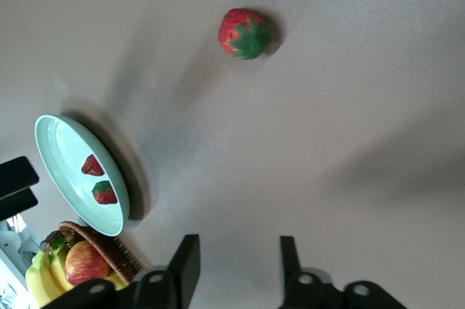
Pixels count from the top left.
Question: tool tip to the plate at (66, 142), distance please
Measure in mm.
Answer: 401 mm

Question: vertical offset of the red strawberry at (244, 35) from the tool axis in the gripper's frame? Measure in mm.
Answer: 120 mm up

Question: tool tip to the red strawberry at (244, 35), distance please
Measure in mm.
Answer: 129 mm

